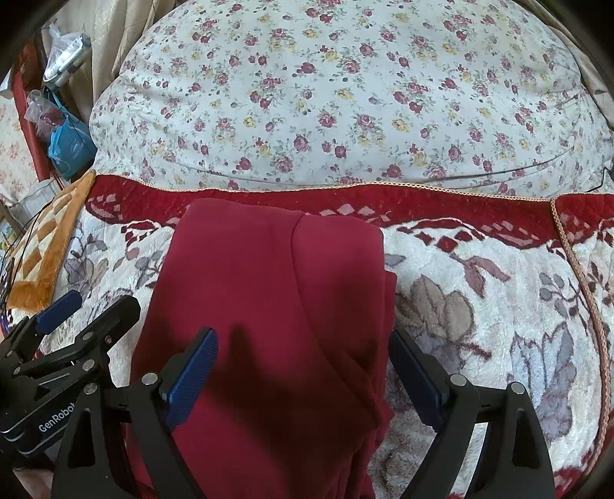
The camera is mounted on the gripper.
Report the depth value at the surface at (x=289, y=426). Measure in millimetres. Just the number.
99
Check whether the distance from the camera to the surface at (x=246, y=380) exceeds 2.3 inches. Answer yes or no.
Yes.
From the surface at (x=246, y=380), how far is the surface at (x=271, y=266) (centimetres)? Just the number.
7.9
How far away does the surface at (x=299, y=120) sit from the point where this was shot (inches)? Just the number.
13.7
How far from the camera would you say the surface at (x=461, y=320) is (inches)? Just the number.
6.9
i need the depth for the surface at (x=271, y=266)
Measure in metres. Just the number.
0.164
